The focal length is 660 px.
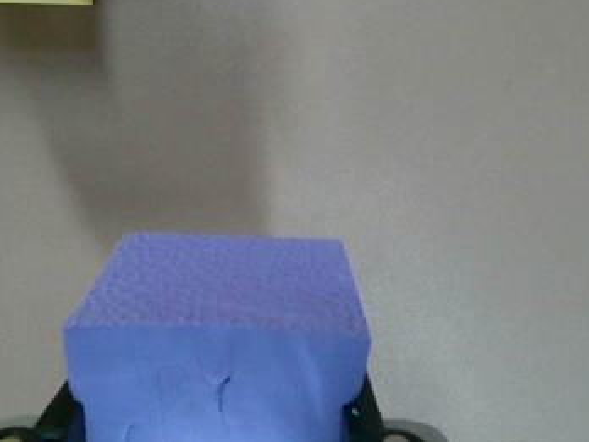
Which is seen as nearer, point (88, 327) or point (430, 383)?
point (88, 327)

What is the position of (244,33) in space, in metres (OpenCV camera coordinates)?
(-0.019, -0.070, 0.237)

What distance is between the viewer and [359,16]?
0.239m

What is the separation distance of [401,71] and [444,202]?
5.4 centimetres

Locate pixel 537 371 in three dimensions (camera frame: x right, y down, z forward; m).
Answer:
(0.100, 0.062, 0.281)

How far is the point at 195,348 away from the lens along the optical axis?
0.425ft

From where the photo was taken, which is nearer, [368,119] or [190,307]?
[190,307]

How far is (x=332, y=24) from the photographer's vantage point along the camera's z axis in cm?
23.9

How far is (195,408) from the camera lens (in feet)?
0.435

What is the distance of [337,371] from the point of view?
132 mm

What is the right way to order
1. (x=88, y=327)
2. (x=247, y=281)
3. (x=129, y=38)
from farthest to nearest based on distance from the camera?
(x=129, y=38) > (x=247, y=281) > (x=88, y=327)

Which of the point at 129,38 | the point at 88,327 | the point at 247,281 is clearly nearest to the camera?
the point at 88,327

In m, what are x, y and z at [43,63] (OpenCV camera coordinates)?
(-0.093, -0.058, 0.234)

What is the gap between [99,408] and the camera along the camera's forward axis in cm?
13.1

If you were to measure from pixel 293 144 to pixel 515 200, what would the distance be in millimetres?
90

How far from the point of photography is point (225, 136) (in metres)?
0.246

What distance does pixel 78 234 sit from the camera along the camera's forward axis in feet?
0.823

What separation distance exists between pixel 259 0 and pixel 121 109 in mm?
65

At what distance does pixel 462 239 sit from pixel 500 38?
3.11 inches

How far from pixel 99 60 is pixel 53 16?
2.3 cm

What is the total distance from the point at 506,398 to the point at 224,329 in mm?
192

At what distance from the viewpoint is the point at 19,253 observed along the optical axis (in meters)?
0.251

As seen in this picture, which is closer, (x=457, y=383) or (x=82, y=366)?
(x=82, y=366)
